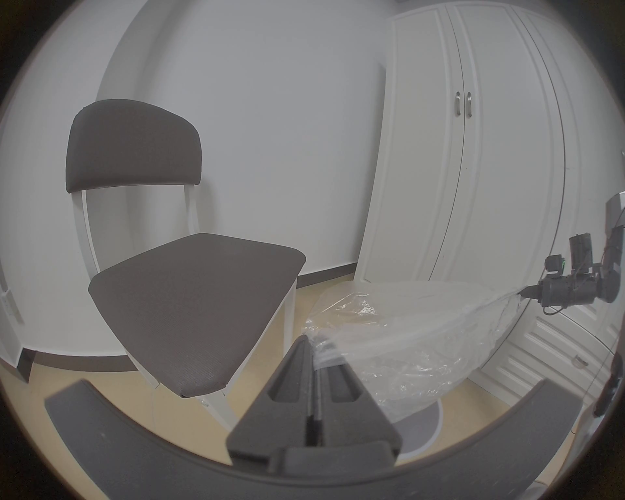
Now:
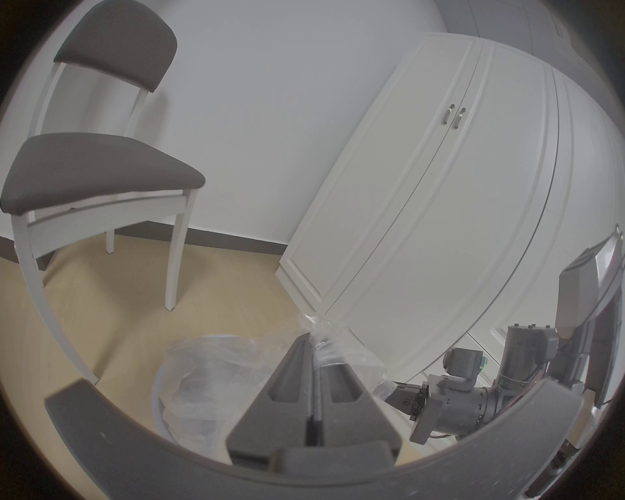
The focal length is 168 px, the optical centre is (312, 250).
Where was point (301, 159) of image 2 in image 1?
[341, 187]
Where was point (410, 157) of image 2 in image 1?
[442, 158]
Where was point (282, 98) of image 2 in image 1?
[306, 142]
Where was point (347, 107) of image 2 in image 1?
[359, 123]
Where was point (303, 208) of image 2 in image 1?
[355, 227]
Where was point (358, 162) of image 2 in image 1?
[396, 175]
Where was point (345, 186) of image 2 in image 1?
[393, 200]
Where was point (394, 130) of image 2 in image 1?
[417, 135]
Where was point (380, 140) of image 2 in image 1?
[407, 148]
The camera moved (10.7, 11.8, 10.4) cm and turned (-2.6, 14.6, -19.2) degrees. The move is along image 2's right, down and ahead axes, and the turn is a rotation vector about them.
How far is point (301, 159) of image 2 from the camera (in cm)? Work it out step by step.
Same point in image 1: (341, 187)
Lens distortion: too large to triangulate
Depth by eye ≈ 84.3 cm
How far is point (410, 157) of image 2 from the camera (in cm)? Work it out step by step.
Same point in image 1: (442, 158)
Lens distortion: too large to triangulate
Depth by eye ≈ 51.0 cm
